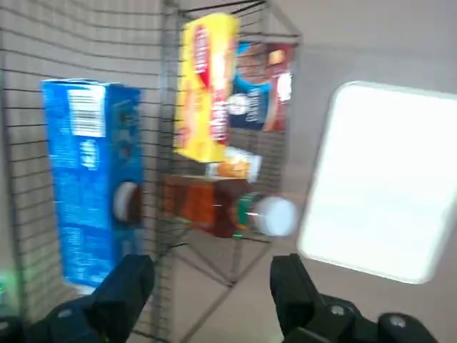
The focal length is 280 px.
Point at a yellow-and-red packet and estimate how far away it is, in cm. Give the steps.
Pixel: (208, 41)
Edge pixels: (198, 161), (211, 14)
Apparent size = sqrt((211 - 198)**2 + (161 - 14)**2) = 148 px
True size ~ 20.0 cm
Depth = focal length * true size / apparent size = 280 * 20.0 / 148 = 37.8 cm
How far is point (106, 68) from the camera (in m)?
0.640
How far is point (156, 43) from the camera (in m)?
0.600
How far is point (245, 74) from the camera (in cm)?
50.7
